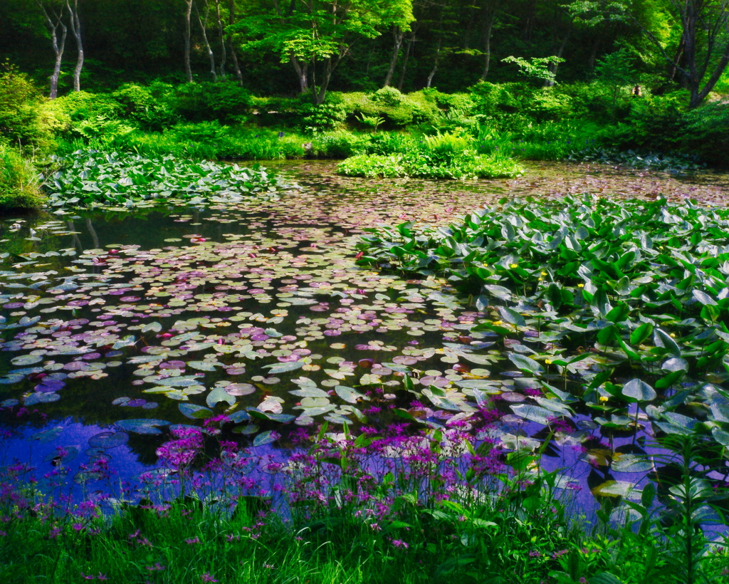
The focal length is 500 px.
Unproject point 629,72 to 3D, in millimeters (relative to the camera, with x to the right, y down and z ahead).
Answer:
(8903, -7374, 16844)

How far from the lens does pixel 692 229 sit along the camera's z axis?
4.69 metres

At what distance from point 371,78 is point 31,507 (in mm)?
22915

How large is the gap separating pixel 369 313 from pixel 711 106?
45.4ft

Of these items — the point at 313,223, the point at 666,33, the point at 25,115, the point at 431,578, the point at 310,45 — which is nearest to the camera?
the point at 431,578

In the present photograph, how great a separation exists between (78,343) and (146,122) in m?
14.6

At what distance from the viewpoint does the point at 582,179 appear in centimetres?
1033

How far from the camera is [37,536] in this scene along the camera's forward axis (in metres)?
1.40

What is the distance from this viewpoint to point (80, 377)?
101 inches

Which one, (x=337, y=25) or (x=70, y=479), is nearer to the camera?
(x=70, y=479)

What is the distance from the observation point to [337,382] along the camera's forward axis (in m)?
2.54

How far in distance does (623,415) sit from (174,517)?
1.78 m

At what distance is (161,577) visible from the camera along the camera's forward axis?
126 cm

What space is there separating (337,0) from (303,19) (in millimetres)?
1786

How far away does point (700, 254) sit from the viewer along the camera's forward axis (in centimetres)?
402

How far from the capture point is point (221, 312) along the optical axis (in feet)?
11.3

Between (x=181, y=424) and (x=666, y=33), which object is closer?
(x=181, y=424)

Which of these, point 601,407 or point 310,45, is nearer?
point 601,407

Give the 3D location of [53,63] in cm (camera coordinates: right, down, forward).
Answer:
(-1313, -967, 2120)

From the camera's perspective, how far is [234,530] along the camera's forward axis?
1.46m

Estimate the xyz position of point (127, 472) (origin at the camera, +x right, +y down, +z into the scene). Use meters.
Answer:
(-0.90, 0.69, 1.91)

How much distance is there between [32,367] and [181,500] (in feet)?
5.14

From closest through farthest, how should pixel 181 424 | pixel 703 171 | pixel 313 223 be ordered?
pixel 181 424 → pixel 313 223 → pixel 703 171
